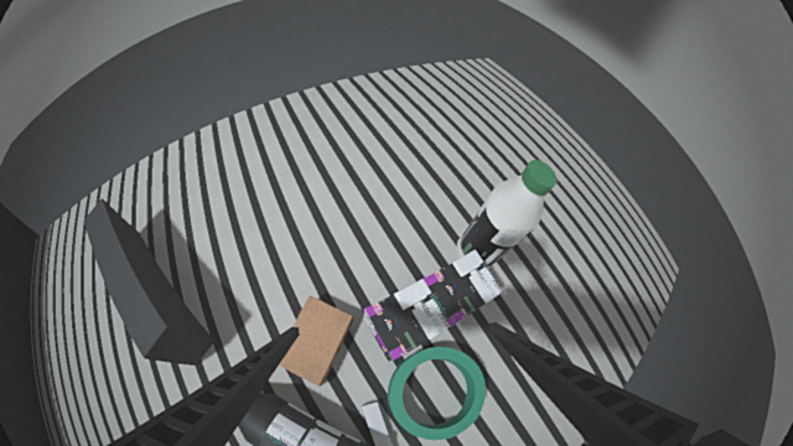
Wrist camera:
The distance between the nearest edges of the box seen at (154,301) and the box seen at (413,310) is 17.8cm.
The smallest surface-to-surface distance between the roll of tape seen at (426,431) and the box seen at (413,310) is 0.6cm.
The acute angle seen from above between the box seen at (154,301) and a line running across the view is 34 deg.
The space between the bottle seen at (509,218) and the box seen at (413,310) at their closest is 0.5cm.
